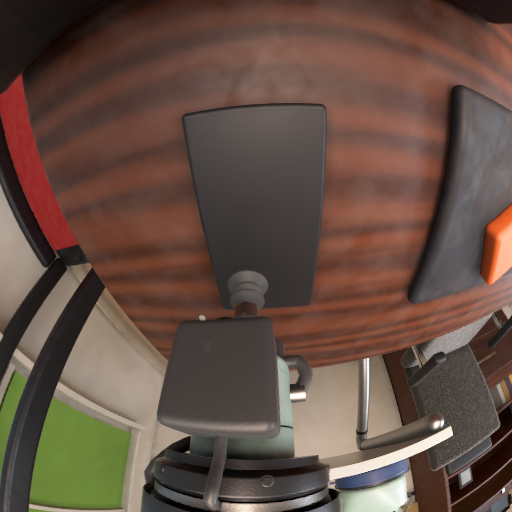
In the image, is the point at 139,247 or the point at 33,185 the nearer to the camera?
the point at 139,247

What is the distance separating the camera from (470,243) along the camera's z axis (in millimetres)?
166

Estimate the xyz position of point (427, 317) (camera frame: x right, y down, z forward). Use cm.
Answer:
(29.8, 10.7, 28.6)

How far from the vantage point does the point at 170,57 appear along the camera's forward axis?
0.099 metres

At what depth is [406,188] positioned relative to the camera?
158 millimetres

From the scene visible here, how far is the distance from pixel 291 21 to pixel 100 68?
0.479ft

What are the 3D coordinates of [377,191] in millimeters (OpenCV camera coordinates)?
(105, -56, 162)

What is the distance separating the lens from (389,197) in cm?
16.5

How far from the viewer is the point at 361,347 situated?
0.327 meters

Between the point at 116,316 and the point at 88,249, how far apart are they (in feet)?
5.517

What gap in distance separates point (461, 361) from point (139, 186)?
5.412 ft

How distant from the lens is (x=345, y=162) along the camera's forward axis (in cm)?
14.9

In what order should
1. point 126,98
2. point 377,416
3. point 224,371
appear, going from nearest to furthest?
1. point 224,371
2. point 126,98
3. point 377,416

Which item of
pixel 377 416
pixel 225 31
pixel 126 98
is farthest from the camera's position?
pixel 377 416

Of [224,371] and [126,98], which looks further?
[126,98]

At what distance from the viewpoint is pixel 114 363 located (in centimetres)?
138.6

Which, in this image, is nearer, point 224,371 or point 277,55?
point 224,371

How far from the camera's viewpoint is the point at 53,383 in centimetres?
39.1

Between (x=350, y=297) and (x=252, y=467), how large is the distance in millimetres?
235

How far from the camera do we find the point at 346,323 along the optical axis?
27.7cm

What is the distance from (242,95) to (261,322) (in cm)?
14.2

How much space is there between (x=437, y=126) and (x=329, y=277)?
0.618 feet

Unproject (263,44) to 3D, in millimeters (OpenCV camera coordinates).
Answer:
(5, -141, 97)
